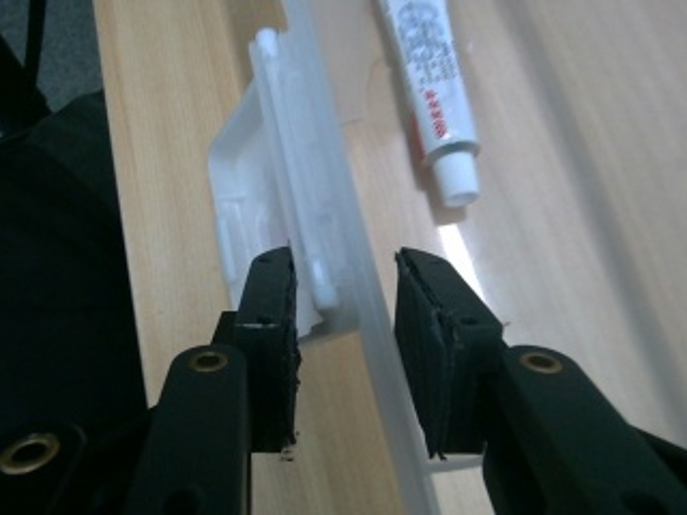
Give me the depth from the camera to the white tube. Around 0.177 meters.
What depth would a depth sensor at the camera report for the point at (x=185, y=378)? Looks like 0.064 meters.
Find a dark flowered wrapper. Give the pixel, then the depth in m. I can't answer that: there isn't a dark flowered wrapper in the photo.
